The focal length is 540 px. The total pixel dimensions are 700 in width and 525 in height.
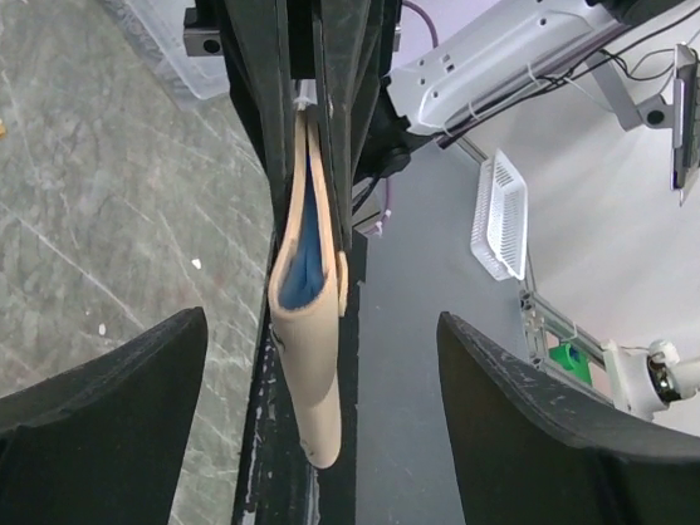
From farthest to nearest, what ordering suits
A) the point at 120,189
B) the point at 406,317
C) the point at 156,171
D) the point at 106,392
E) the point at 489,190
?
the point at 489,190, the point at 406,317, the point at 156,171, the point at 120,189, the point at 106,392

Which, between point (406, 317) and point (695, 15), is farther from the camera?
point (695, 15)

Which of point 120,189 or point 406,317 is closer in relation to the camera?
point 120,189

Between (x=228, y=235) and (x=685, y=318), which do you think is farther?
(x=685, y=318)

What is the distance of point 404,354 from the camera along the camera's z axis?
2.091 feet

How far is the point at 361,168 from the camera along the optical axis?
1.941 ft

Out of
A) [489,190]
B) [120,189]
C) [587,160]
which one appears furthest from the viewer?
[587,160]

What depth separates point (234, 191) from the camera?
54.3cm

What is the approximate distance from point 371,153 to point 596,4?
0.24 meters

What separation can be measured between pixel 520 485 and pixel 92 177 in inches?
17.16

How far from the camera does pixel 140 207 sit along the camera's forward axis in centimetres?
45.5

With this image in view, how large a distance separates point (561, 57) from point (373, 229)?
0.978ft

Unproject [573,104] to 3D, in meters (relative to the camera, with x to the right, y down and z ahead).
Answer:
(0.478, -0.337, 1.160)

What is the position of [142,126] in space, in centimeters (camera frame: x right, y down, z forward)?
(-18.9, -12.4, 49.0)

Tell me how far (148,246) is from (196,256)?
0.148 feet

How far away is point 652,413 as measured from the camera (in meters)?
1.03

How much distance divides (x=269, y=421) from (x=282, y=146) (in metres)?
0.36

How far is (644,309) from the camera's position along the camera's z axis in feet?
6.84

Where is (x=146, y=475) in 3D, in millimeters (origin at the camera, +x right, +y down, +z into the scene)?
(-39, 41, 104)

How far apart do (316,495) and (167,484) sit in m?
0.38

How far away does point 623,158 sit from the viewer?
131.4 cm

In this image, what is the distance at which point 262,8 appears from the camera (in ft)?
0.46

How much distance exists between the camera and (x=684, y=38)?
1017 millimetres
